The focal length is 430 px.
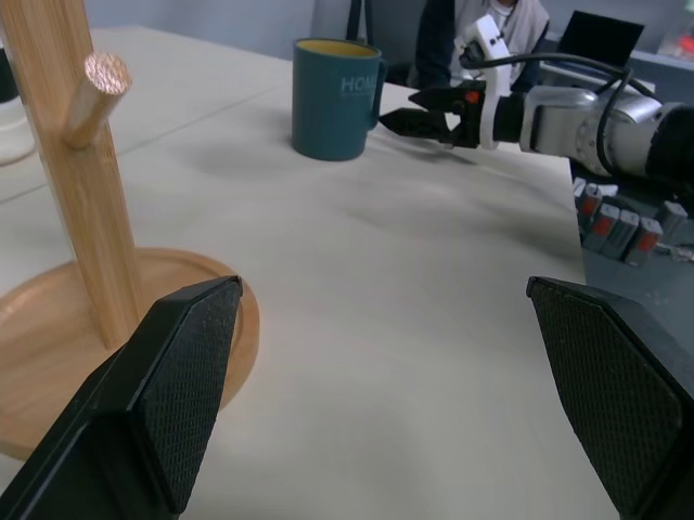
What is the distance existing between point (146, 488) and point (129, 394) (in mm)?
16

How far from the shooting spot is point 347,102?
385 mm

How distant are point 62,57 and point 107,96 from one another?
3.4 centimetres

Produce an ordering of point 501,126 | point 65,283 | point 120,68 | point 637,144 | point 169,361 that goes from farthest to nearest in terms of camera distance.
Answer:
point 501,126, point 637,144, point 65,283, point 120,68, point 169,361

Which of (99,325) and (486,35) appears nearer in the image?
(99,325)

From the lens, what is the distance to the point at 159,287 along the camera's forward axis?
232mm

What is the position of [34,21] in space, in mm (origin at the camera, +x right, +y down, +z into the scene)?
(-91, -70, 122)

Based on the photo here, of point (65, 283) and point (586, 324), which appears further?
point (65, 283)

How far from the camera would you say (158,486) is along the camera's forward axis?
0.06 meters

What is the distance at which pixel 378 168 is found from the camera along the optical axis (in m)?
0.42

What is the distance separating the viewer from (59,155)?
141 mm

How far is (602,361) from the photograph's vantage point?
7.3cm

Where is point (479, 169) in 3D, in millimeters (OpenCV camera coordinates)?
(140, -99, 454)

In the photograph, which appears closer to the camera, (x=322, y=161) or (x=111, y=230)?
(x=111, y=230)

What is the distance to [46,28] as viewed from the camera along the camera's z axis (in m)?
0.12

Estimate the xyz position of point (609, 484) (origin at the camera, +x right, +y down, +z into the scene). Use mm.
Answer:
(44, 37, 71)

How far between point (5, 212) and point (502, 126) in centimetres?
42.2

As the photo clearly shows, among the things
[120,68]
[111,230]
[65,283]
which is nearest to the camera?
[120,68]

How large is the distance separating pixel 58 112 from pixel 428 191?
12.14 inches

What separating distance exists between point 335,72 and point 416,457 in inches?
12.32

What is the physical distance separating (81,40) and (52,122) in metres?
0.03

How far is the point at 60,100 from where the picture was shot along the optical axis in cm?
13.4

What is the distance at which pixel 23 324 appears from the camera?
0.20 metres
